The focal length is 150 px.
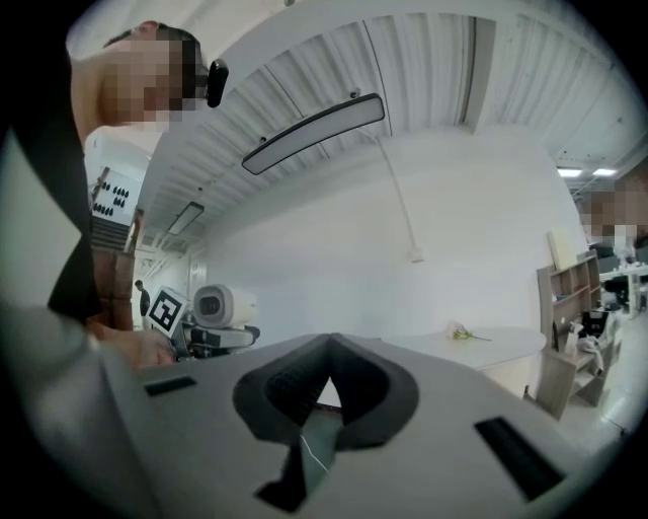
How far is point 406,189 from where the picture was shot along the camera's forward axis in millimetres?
1168

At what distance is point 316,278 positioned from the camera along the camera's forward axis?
4.471 feet

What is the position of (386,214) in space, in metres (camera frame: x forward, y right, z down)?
(1.208, 0.502, -0.361)

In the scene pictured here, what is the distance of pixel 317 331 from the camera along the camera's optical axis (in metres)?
1.260

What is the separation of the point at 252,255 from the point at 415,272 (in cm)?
174.4

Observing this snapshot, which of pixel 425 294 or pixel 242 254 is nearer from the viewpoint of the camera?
pixel 425 294

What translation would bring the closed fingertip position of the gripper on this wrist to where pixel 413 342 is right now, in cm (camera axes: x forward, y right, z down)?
(72.8, 57.0, 49.4)

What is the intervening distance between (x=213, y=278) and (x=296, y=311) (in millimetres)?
1707

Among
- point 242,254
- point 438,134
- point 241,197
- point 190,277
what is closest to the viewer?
point 438,134

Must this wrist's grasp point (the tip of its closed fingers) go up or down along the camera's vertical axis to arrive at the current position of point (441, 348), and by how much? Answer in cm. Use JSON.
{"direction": "down", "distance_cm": 43.8}

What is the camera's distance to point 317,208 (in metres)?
1.506

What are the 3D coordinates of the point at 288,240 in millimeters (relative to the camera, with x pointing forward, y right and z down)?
(1583, -405, -177)

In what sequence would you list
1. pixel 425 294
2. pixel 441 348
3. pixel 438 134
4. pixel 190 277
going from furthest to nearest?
pixel 190 277
pixel 438 134
pixel 425 294
pixel 441 348

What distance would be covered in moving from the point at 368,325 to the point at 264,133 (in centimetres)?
199.0

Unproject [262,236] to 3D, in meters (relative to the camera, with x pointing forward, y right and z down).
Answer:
(1.762, -0.771, -0.252)

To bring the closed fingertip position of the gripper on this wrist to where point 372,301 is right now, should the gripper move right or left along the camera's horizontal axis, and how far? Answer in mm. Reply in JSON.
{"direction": "right", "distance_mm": 361}

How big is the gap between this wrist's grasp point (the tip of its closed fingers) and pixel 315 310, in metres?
1.275

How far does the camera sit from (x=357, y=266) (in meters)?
1.229

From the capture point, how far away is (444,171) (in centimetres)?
104.3

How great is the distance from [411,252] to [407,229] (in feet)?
0.677

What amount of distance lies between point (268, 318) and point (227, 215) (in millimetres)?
1888

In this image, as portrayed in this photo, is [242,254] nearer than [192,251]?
Yes

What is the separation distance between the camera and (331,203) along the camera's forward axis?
4.748 ft

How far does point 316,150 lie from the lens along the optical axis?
149.4 centimetres

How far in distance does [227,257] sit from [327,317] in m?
1.737

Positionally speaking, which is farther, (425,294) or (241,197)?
(241,197)

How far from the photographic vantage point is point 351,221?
1323mm
